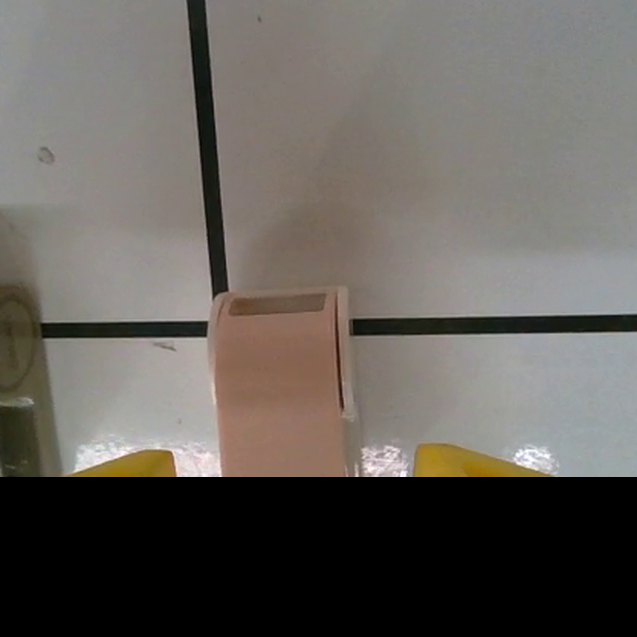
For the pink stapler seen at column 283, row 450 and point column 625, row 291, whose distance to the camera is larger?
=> Point column 625, row 291.
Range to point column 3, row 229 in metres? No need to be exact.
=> 0.14 m.
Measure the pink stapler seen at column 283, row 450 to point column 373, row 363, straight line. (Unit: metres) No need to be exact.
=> 0.04 m.
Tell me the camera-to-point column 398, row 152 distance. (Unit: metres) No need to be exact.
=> 0.13 m.
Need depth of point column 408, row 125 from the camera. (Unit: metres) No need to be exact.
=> 0.13 m.
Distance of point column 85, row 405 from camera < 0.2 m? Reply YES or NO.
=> YES.
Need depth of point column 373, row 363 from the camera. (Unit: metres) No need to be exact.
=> 0.14 m.
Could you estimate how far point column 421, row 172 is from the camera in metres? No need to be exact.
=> 0.13 m.
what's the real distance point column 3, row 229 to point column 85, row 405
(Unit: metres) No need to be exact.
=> 0.05 m.
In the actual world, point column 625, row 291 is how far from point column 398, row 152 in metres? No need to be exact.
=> 0.06 m.
